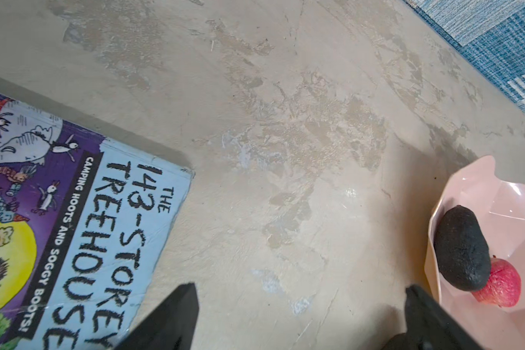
[request] To tow the blackish avocado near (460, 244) further from the centre of the photo, which side of it should the rope be tied to, left or right?
[reply] right
[request] With 12 o'clock as straight ahead, which is closer to the direction of the blackish avocado for a viewer at the camera looking where it looks: 3 o'clock or 9 o'clock?
[reply] 3 o'clock
